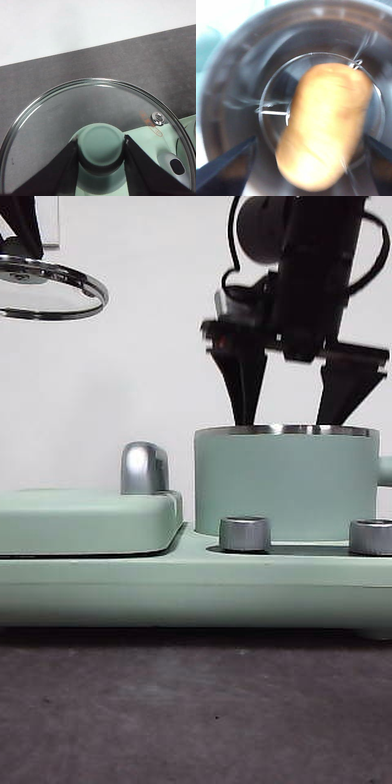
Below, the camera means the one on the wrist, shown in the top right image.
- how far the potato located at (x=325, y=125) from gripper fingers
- 0.016 metres
